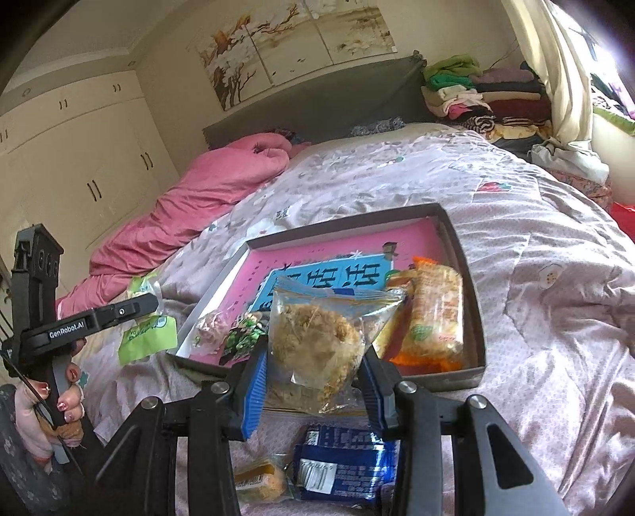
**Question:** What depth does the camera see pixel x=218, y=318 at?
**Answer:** That's 25 centimeters.

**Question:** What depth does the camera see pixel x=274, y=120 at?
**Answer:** That's 182 centimeters.

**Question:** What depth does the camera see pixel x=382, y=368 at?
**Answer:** That's 9 centimeters.

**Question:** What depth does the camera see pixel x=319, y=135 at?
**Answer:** That's 178 centimeters.

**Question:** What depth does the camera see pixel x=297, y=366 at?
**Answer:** That's 9 centimeters.

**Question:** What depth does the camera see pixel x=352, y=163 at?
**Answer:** That's 72 centimeters.

